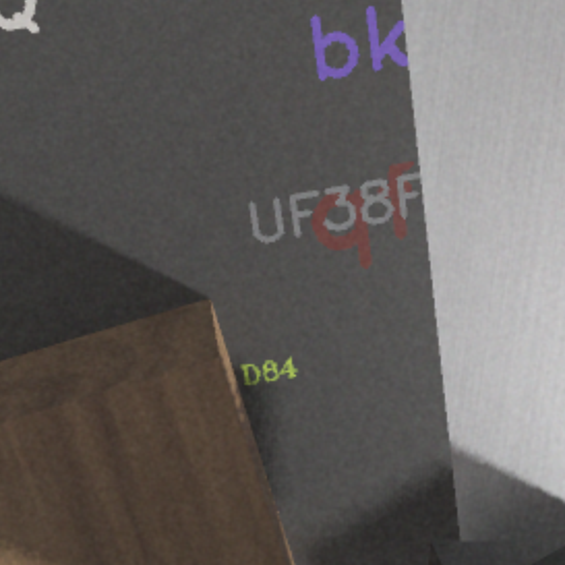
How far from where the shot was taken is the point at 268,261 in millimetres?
121

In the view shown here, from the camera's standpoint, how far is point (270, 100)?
0.376 ft

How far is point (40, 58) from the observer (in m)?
0.109

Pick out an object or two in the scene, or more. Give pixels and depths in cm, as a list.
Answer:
- book (11, 168): 11.3 cm
- block (121, 543): 10.6 cm

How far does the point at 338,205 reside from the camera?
0.120 metres

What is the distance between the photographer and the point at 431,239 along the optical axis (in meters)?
0.134
